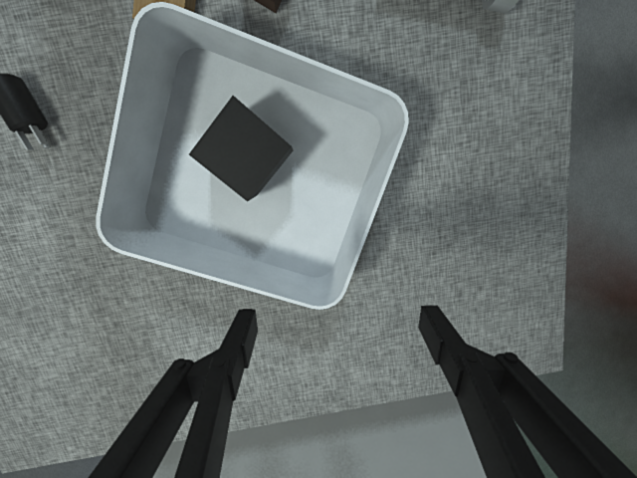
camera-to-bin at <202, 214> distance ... 11.4 inches
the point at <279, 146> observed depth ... 8.9 inches
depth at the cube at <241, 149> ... 8.9 inches
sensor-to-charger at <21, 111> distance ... 9.5 inches
